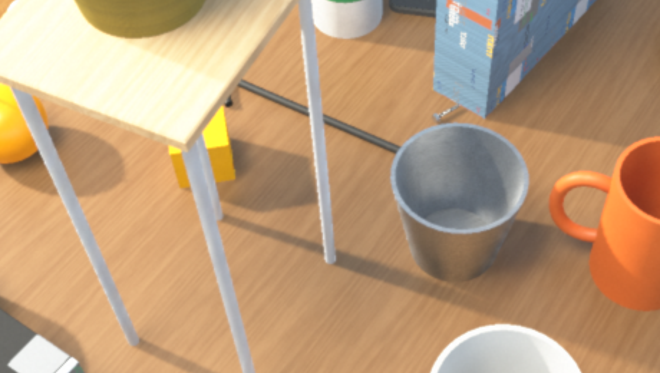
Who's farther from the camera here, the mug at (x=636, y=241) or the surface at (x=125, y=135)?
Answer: The surface at (x=125, y=135) is further.
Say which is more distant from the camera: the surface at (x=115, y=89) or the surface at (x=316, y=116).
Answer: I'd go with the surface at (x=316, y=116).
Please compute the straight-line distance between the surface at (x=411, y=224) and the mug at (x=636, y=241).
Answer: My estimate is 0.143 m.
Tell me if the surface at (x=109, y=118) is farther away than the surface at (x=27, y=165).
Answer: No.
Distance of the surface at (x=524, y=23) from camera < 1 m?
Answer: Yes.
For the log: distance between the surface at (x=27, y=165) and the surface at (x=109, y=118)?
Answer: 0.368 m
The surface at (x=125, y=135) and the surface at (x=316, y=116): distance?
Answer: It's about 0.256 m.
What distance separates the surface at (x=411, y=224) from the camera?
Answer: I'd estimate 0.642 m.
